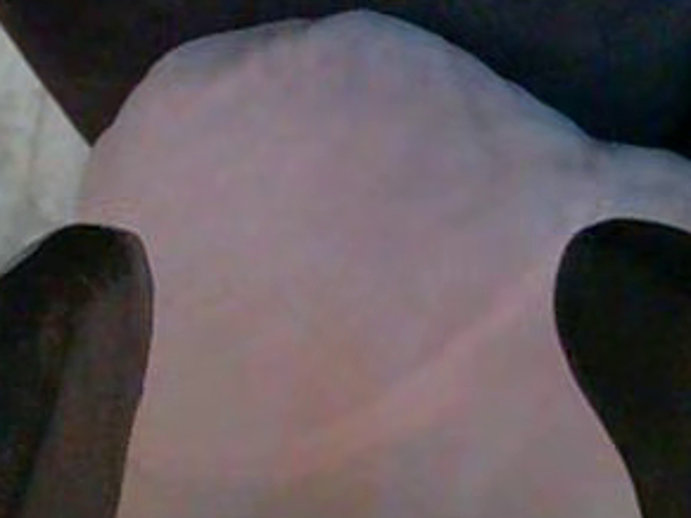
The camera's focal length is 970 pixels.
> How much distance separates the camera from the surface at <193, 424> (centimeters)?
About 25.6 cm from the camera.
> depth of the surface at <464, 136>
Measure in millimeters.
The depth is 238 mm.
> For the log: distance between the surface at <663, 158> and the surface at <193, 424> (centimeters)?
It's about 14.3 cm.
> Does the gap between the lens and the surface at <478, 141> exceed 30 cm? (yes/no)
no
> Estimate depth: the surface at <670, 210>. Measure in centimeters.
Depth: 24.3 cm.
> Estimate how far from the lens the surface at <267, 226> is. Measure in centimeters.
Close to 23.5 cm.
